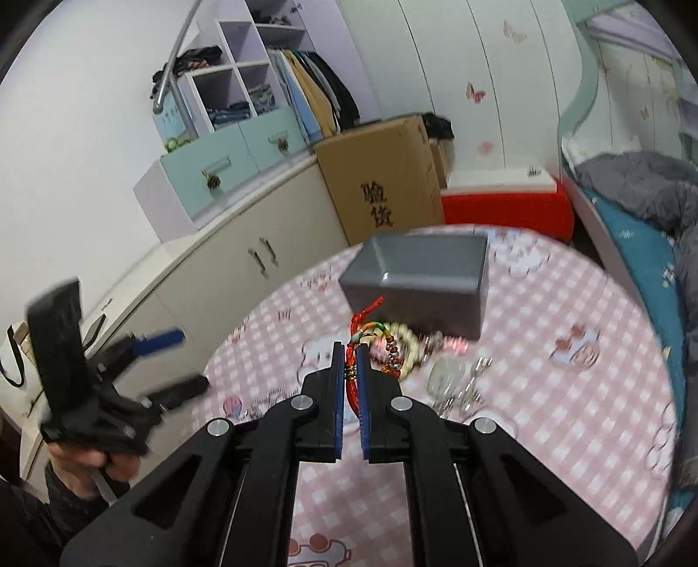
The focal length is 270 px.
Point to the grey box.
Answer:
(419, 284)

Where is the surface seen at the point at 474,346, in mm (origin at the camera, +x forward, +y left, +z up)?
(237, -123, -61)

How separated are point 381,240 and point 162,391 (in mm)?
282

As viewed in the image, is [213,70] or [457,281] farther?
[213,70]

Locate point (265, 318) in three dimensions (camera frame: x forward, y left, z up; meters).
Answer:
(0.389, 0.124, -0.051)

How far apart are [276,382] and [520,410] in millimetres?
250

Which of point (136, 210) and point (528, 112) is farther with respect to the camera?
point (528, 112)

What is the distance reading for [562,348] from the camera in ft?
0.621

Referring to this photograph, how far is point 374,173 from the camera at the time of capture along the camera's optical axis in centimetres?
105.7

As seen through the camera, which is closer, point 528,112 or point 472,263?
point 472,263

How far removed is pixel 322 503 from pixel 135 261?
1.205 metres

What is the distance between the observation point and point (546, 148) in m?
1.139

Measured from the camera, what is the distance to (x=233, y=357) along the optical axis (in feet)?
1.115

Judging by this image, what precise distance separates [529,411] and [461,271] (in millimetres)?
183

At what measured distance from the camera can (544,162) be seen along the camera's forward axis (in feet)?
3.940

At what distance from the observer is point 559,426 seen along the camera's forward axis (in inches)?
5.53

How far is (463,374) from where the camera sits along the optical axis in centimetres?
21.9

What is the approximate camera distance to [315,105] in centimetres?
112.0
